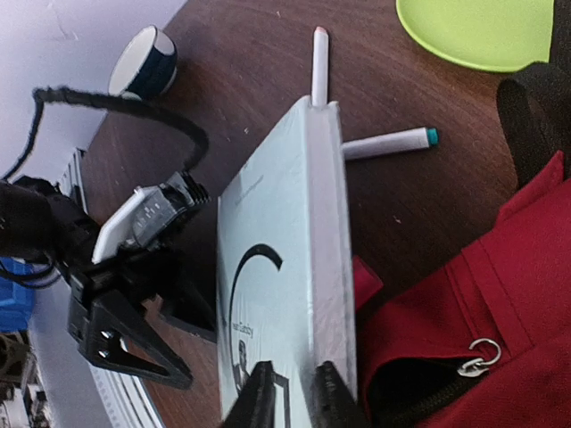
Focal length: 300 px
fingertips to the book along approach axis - 3cm
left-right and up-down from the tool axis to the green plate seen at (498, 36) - Right by 15cm, up by 14cm
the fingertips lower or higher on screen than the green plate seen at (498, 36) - Lower
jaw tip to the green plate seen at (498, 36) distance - 25cm
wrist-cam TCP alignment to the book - Left by 0cm, up by 1cm
